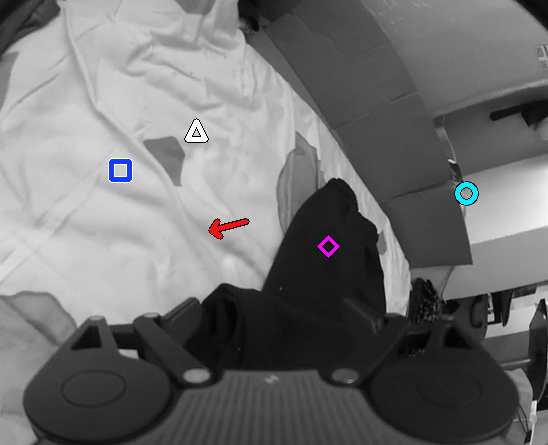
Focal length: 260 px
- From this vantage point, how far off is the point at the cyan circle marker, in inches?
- 22.7 in.
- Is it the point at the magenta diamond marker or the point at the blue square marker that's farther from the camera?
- The point at the magenta diamond marker.
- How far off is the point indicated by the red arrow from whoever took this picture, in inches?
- 8.3 in.
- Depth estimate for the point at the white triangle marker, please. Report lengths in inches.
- 8.7 in.
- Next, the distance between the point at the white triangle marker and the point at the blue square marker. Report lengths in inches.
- 3.6 in.
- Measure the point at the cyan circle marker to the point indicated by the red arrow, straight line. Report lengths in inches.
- 28.7 in.
